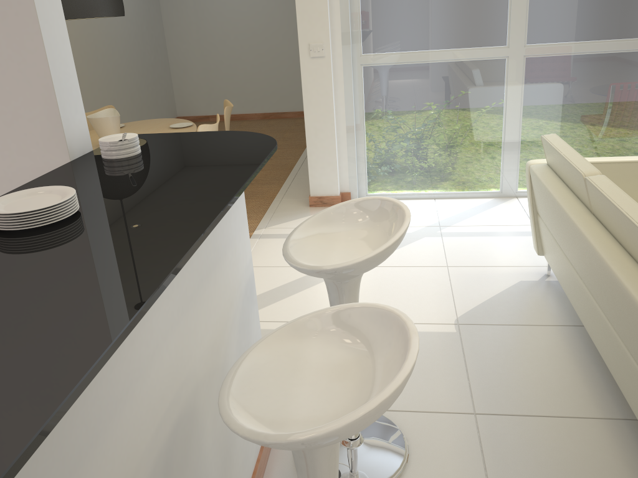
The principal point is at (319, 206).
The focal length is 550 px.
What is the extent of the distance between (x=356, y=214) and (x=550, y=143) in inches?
55.8

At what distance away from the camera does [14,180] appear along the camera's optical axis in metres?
2.05

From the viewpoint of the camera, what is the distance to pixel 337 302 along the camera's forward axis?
1.92m

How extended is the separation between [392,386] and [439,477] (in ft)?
4.13

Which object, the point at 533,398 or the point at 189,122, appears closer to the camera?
the point at 533,398

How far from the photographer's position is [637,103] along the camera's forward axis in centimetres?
441

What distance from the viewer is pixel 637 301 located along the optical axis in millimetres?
1749

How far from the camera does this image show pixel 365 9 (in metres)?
4.43

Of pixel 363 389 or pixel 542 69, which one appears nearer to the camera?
pixel 363 389

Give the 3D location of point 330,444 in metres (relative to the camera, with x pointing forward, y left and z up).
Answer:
(1.04, -0.02, -0.45)

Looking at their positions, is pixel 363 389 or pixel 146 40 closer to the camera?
pixel 363 389

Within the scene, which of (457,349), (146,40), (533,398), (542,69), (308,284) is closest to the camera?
(533,398)

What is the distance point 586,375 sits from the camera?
2.53 m

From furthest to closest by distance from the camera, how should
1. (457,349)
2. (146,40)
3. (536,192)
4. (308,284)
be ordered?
1. (146,40)
2. (308,284)
3. (536,192)
4. (457,349)

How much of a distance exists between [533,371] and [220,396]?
1.88m

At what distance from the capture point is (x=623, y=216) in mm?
1965

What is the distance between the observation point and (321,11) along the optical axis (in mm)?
4331

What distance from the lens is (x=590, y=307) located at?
239 cm

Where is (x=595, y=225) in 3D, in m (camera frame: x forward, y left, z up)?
(2.29, -1.15, -0.08)

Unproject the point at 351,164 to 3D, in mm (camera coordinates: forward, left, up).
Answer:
(4830, -281, 367)

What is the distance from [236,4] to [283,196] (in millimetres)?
4483

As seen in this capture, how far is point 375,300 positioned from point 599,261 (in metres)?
1.45

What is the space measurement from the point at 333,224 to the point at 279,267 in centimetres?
182
